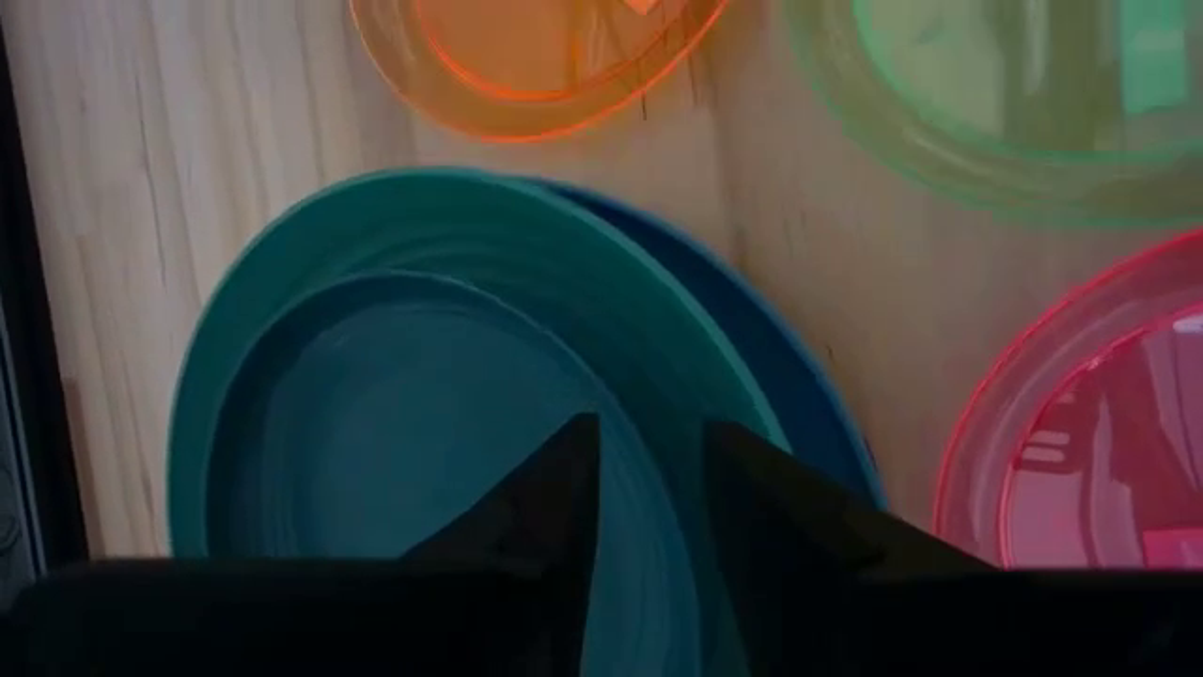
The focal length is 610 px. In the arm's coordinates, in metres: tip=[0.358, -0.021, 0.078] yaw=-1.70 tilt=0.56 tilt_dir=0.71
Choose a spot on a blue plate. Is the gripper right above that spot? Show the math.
Blue plate: at (799, 358)
Spot straight below the gripper: (757, 410)
Offset right in the picture ≈ 0.015 m
Offset up in the picture ≈ 0.017 m
Picture right, in the arm's axes = (cos(yaw), sin(yaw)) = (cos(-1.70), sin(-1.70)) = (-0.129, -0.992)
Picture up, in the arm's axes = (-sin(yaw), cos(yaw)) = (0.992, -0.129)
Move = offset right · picture right + offset up · picture up = 0.015 · (-0.129, -0.992) + 0.017 · (0.992, -0.129) = (0.015, -0.017) m
New position = tip + move = (0.358, -0.021) + (0.015, -0.017) = (0.373, -0.038) m
Length of the move = √(0.015² + (-0.017)²) = 0.023 m
Lined up (within 0.02 m)? 0.023 ≥ 0.02, so no
